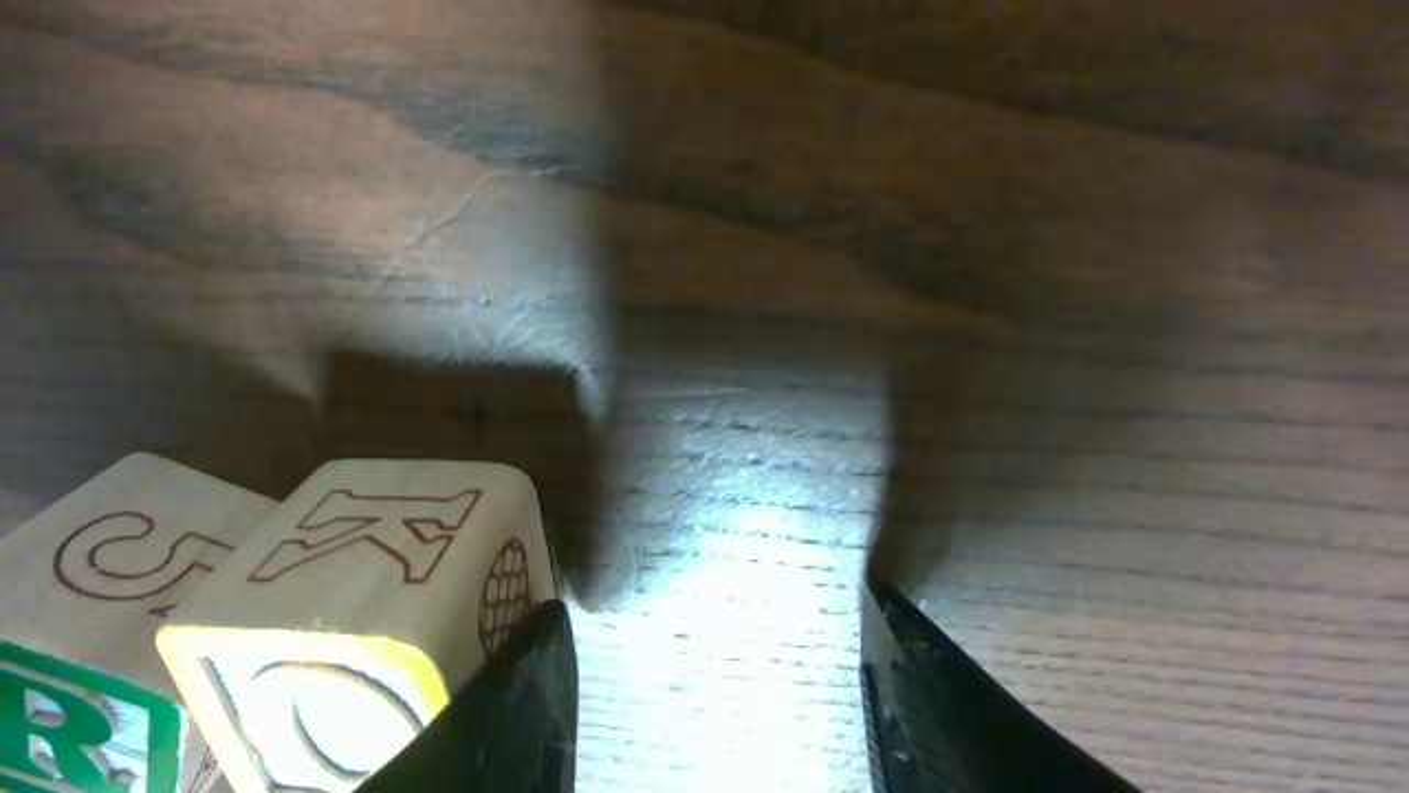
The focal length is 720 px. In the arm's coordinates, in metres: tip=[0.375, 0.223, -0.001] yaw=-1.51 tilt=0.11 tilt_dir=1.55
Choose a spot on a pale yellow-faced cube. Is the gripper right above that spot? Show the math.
Pale yellow-faced cube: at (364, 602)
Where the gripper would land: (701, 618)
Offset right in the image ≈ -0.032 m
Offset up in the image ≈ 0.022 m
Image right, in the arm's axes = (cos(yaw), sin(yaw)) = (cos(-1.51), sin(-1.51)) = (0.061, -0.998)
Image up, in the arm's axes = (-sin(yaw), cos(yaw)) = (0.998, 0.061)
Move = offset right × image right + offset up × image up = -0.032 × (0.061, -0.998) + 0.022 × (0.998, 0.061) = (0.020, 0.033) m
Target = tip + move = (0.375, 0.223) + (0.020, 0.033) = (0.395, 0.256) m
Length of the move = √(0.020² + 0.033²) = 0.039 m
Lined up (within 0.02 m)? 0.039 ≥ 0.02, so no
